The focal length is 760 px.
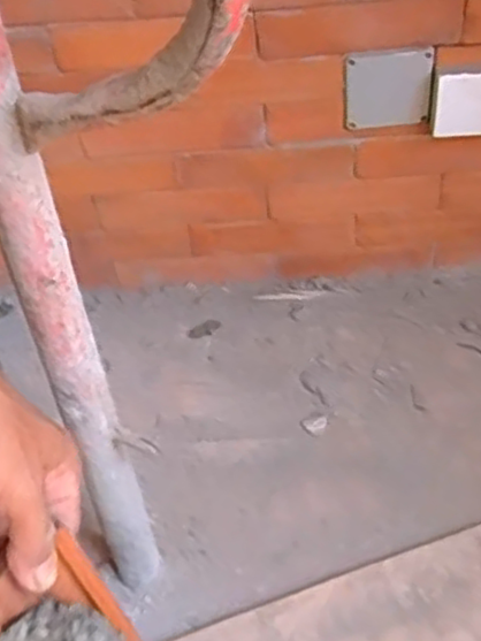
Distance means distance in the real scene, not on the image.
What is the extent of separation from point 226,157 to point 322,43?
196 millimetres

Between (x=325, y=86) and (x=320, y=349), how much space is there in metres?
0.353

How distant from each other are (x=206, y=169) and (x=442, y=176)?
30.7cm

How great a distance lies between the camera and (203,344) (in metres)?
1.046

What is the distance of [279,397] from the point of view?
983mm

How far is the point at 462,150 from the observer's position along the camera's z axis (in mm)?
921

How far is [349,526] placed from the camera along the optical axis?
0.860 metres

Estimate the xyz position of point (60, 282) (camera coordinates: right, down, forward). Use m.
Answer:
(-0.126, -0.030, 0.538)

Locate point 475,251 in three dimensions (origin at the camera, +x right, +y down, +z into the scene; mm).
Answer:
(338, -103, 1069)

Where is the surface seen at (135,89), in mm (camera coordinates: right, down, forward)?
(-52, -116, 365)

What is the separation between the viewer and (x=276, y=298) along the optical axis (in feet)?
3.549

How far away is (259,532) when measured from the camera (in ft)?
2.851

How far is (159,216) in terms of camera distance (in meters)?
1.013

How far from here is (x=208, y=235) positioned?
1041 millimetres

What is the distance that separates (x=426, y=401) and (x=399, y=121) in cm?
34.8

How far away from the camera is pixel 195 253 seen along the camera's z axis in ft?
3.527
